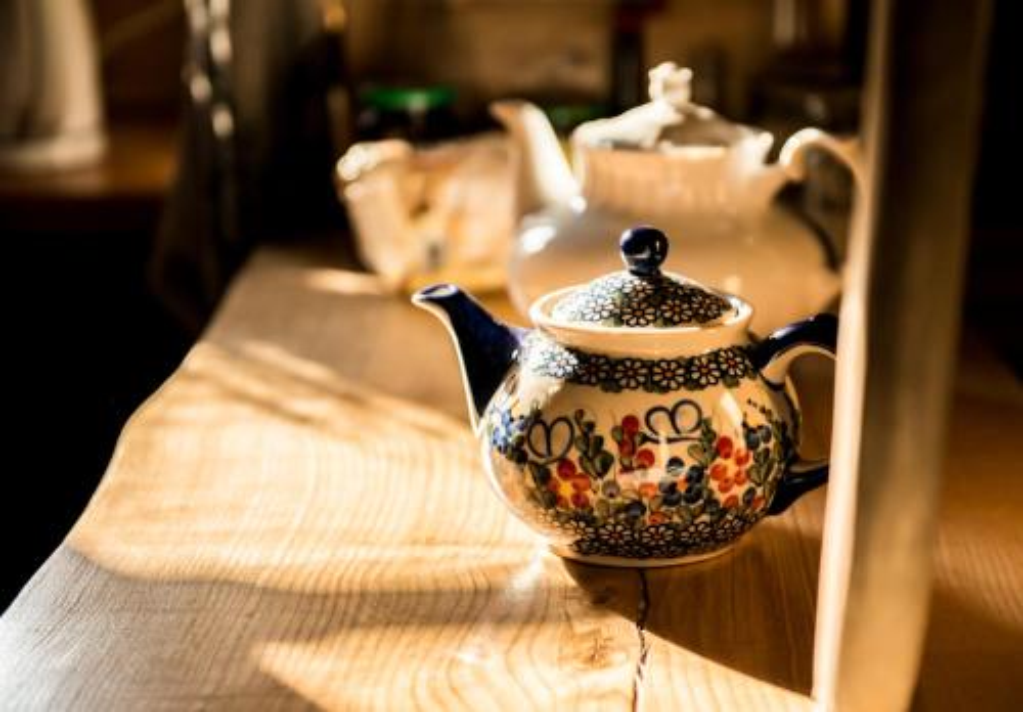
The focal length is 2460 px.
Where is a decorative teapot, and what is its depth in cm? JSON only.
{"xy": [635, 412], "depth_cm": 112.7}
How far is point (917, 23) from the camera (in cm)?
88.8
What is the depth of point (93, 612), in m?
1.119
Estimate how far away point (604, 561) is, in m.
1.179
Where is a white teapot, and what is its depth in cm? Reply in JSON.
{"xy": [672, 195], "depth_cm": 145.2}
